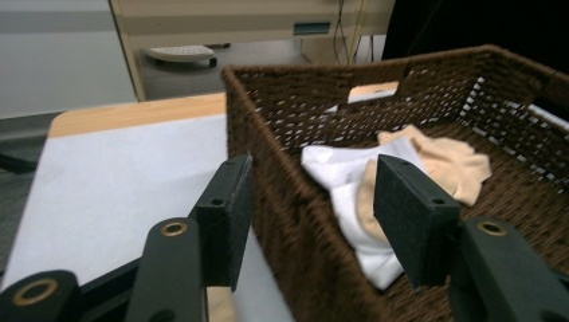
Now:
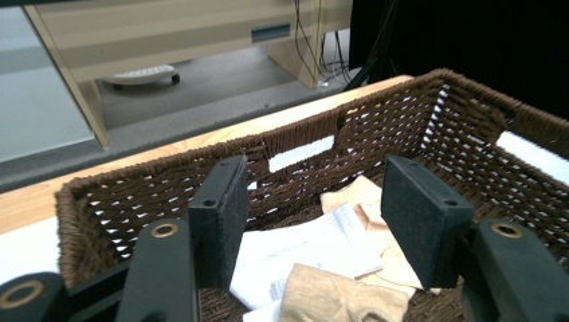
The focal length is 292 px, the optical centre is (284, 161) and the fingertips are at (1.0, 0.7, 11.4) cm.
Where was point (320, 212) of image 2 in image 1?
[376, 145]
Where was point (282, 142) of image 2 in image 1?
[364, 76]
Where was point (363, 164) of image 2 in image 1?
[413, 115]
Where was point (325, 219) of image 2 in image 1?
[383, 147]
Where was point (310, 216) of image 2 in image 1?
[369, 147]
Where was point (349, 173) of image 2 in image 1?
[402, 121]
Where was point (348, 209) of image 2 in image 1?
[405, 140]
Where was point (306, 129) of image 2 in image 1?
[382, 70]
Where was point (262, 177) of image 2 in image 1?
[342, 102]
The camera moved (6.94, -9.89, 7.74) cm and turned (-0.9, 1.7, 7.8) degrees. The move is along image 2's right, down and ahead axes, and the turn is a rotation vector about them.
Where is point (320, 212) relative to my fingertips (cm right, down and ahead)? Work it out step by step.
In image 1: (376, 145)
Lens distortion: small
Corrected for the turn = (376, 145) rotated by (0.9, -1.7, -7.8) degrees = (363, 129)
Parallax in y = 129 - 212 = -83 px
Pixels from centre = 129 - 161 = -32 px
Depth = (focal length * move down - pixels from centre * move ahead) / parallax = (292 * (-9.89) - (-32) * 7.74) / (-83) = (-2887.88 - (-247.68)) / (-83) = -2640.2 / (-83) = 31.8 cm
Right of the camera = (x - centre x) * depth / focal length = (320 - 284) * 31.8 / 292 = 3.9 cm
Down from the camera = (y - centre y) * depth / focal length = (212 - 161) * 31.8 / 292 = 5.6 cm
From the fingertips = (right, down, depth) - fingertips = (3.9, 5.6, 31.8) - (1.0, 0.7, 11.4) = (2.9, 4.9, 20.4) cm
Would closing now pinch that exact spot? no
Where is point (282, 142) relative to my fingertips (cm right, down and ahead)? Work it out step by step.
In image 1: (364, 76)
Lens distortion: small
Corrected for the turn = (364, 76) rotated by (0.9, -1.7, -7.8) degrees = (343, 62)
Parallax in y = 62 - 142 = -80 px
Pixels from centre = 62 - 161 = -99 px
Depth = (focal length * move down - pixels from centre * move ahead) / parallax = (292 * (-9.89) - (-99) * 7.74) / (-80) = (-2887.88 - (-766.26)) / (-80) = -2121.62 / (-80) = 26.5 cm
Right of the camera = (x - centre x) * depth / focal length = (282 - 284) * 26.5 / 292 = -0.2 cm
Down from the camera = (y - centre y) * depth / focal length = (142 - 161) * 26.5 / 292 = -1.7 cm
From the fingertips = (right, down, depth) - fingertips = (-0.2, -1.7, 26.5) - (1.0, 0.7, 11.4) = (-1.2, -2.4, 15.1) cm
Would closing now pinch that exact spot? no
